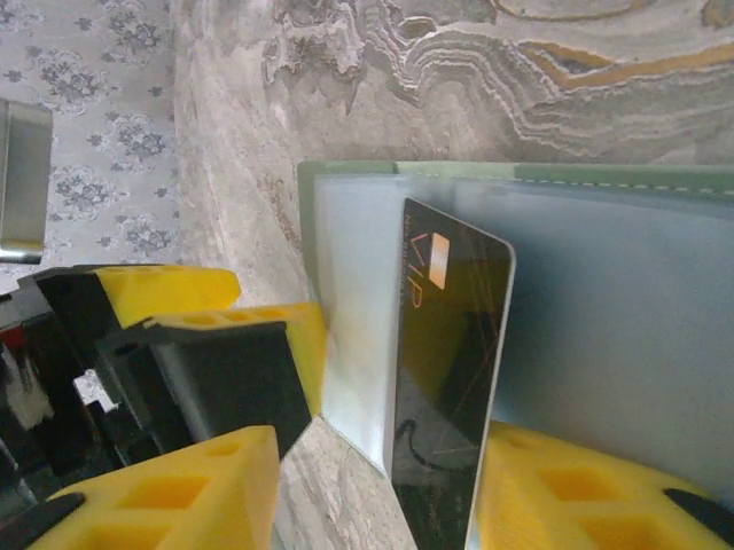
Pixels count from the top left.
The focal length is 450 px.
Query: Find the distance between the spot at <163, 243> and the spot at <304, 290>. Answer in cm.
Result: 42.9
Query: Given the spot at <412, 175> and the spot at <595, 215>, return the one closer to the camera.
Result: spot at <595, 215>
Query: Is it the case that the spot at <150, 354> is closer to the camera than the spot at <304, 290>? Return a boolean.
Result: True
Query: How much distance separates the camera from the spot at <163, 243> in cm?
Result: 56.6
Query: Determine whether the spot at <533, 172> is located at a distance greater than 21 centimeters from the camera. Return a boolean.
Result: False
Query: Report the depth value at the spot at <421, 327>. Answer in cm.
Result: 10.4
